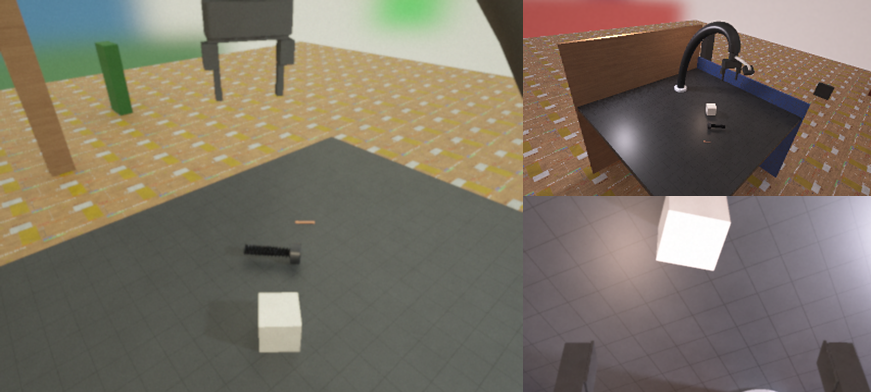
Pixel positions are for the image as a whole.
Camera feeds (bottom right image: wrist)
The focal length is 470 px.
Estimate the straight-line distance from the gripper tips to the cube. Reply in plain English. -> 27.3 centimeters.
